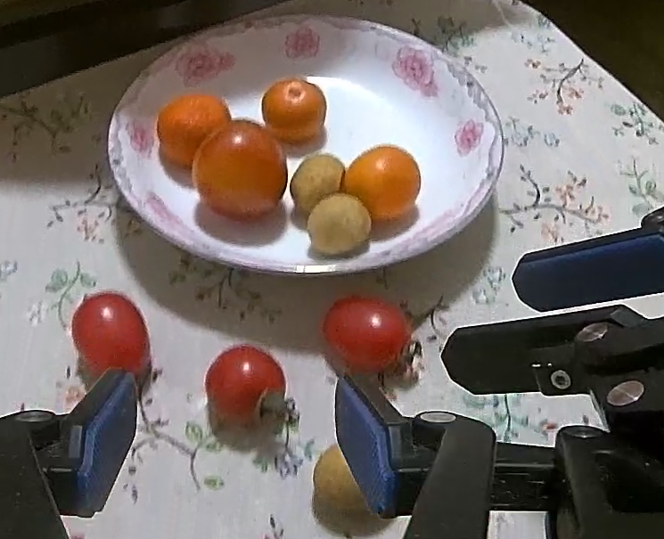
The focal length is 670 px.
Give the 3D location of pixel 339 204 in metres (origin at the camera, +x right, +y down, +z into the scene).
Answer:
(0.003, -0.026, 0.267)

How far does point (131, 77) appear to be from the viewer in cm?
33.7

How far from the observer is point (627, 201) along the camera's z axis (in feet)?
1.04

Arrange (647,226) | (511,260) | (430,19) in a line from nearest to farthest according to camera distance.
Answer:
1. (647,226)
2. (511,260)
3. (430,19)

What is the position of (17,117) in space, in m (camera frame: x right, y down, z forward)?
(-0.167, -0.081, 0.322)

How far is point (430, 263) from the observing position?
289 millimetres

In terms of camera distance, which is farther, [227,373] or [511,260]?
[511,260]

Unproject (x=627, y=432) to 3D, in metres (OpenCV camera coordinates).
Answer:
(0.051, 0.028, 0.104)

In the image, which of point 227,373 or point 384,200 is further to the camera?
point 384,200

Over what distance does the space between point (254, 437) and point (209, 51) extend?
0.685 feet

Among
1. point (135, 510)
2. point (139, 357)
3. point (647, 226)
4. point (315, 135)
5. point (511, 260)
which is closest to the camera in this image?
point (647, 226)

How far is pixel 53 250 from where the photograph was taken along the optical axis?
0.28m

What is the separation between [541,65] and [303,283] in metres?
0.22

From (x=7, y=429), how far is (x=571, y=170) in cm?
30.2

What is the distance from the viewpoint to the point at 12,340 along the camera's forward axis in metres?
0.25

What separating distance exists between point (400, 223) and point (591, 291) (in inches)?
4.61

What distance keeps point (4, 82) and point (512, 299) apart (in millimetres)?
273

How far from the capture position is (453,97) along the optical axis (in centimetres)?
32.5

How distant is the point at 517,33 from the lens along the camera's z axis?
1.331 ft

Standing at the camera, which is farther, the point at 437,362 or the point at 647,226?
the point at 437,362

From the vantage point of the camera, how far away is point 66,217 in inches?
11.68

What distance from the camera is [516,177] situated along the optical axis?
325 millimetres

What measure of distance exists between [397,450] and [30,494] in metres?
0.06
